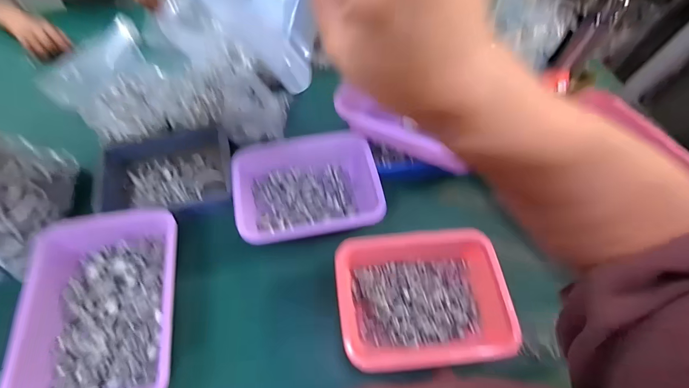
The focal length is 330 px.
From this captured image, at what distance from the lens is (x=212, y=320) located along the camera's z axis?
57.2 centimetres

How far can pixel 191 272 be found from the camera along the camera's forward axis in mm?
572

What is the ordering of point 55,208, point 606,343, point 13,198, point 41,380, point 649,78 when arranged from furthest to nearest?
point 649,78
point 55,208
point 13,198
point 41,380
point 606,343

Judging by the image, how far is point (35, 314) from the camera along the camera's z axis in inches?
19.46

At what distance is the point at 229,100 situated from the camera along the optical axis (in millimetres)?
674

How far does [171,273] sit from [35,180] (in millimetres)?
287

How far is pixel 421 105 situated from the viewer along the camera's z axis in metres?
0.15

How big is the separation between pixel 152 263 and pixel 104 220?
0.13 meters

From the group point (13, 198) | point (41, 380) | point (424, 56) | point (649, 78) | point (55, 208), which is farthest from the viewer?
point (649, 78)

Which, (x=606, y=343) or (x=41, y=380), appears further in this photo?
(x=41, y=380)

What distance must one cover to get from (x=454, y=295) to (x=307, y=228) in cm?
28.7

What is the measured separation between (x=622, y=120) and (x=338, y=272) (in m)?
0.65

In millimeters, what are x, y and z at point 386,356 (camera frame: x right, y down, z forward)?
(68, 264, 537)

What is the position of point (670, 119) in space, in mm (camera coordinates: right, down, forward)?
(1219, -279, 1277)

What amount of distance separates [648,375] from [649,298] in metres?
0.04

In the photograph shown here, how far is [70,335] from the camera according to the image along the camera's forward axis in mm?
514

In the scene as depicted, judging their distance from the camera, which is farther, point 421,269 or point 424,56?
point 421,269

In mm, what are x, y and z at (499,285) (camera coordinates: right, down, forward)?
(247, 146, 534)

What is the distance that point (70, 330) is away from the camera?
20.40 inches

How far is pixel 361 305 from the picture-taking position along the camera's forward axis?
56.6cm

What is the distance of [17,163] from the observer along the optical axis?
538 mm

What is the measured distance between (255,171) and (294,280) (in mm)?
229

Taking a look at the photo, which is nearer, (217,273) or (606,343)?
(606,343)
